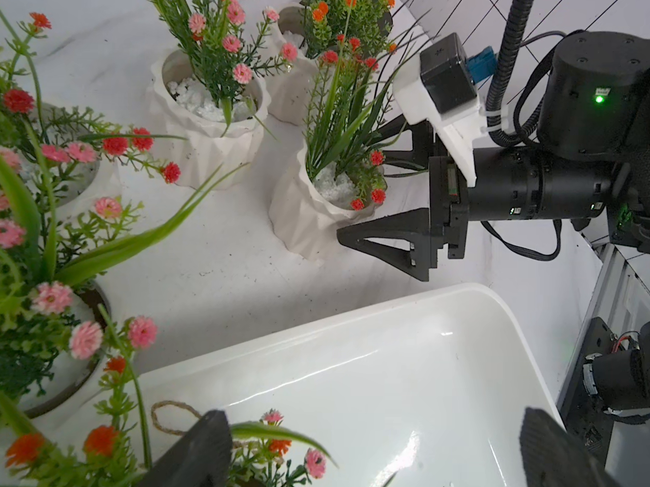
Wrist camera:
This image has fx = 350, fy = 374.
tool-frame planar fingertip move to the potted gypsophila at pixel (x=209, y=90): left by 11.6 centimeters, then up by 5.3 centimeters
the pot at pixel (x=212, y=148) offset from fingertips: left by 11.8 centimeters, then up by 1.5 centimeters, then forward by 20.4 centimeters
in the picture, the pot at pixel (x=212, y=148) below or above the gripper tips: above
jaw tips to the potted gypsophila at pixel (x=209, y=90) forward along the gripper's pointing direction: 21.2 centimeters
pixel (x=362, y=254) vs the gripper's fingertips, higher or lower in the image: higher
